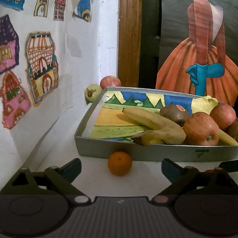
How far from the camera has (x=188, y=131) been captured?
0.178 metres

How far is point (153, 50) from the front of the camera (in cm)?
59.1

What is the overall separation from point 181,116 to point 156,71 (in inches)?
18.86

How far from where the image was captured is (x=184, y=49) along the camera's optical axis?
22.14 inches

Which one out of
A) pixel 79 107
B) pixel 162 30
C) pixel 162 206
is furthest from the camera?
pixel 162 30

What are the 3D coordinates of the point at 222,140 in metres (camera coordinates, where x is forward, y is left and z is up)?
(0.183, -0.179, -0.034)

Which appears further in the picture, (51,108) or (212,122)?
(51,108)

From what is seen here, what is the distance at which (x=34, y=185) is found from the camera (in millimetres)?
63

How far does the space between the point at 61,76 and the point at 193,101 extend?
361 mm

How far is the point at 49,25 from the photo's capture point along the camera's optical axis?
0.151 meters

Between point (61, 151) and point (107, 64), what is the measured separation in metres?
0.355

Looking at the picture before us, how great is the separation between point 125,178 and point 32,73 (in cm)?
17.8

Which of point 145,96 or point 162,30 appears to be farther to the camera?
point 162,30

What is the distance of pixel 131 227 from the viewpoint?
37 millimetres

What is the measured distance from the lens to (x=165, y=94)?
0.381 meters

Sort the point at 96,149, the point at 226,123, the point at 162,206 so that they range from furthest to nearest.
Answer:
1. the point at 226,123
2. the point at 96,149
3. the point at 162,206

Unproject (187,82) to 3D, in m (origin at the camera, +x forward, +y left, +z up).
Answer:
(0.647, -0.365, 0.198)

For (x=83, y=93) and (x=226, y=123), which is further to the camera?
(x=83, y=93)

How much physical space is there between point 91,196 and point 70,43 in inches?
10.51

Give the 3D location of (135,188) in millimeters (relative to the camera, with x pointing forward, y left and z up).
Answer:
(146, -20, -82)

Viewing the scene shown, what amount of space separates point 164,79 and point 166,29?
0.265 m

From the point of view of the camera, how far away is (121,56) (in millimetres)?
427

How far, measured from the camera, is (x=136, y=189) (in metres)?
0.144
